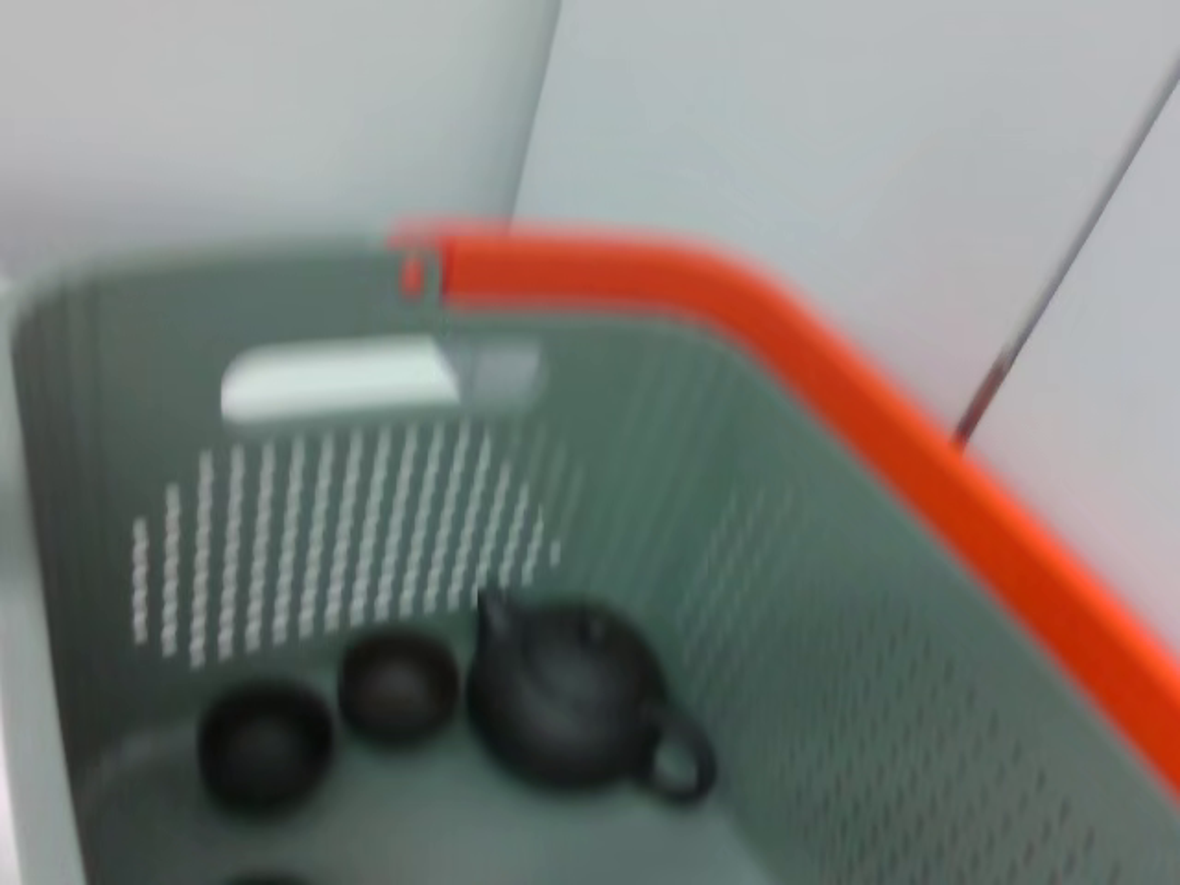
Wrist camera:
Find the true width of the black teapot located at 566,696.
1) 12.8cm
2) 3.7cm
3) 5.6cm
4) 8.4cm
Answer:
4) 8.4cm
